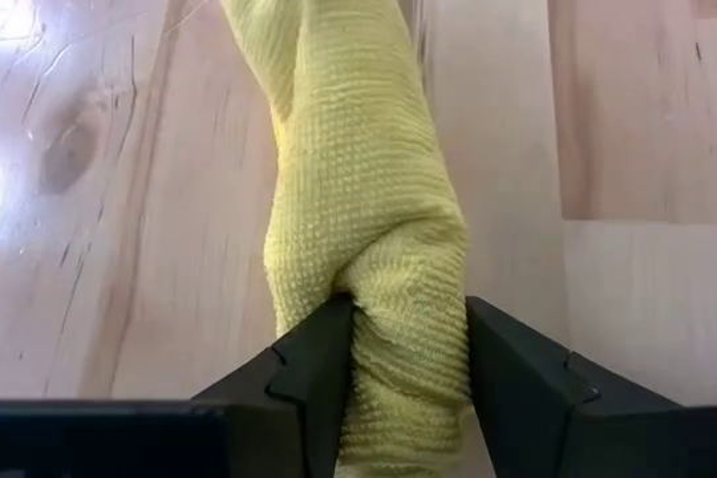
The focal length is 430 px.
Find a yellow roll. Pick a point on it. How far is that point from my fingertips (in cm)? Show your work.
Where the fingertips would meet: pixel (413, 318), depth ≈ 11.0 cm
Yellow roll: pixel (404, 304), depth ≈ 9.3 cm
Forward = object depth − fingertip depth = 9.3 − 11.0 = -1.7 cm
Right of the fingertips ≈ -0.4 cm
Down from the fingertips ≈ -0.6 cm
Distance = √(forward² + right² + down²) = √((-1.7)² + (-0.4)² + (-0.6)²) = 1.8 cm
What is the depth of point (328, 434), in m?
0.077
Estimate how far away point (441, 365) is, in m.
0.092
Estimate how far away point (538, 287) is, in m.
0.110
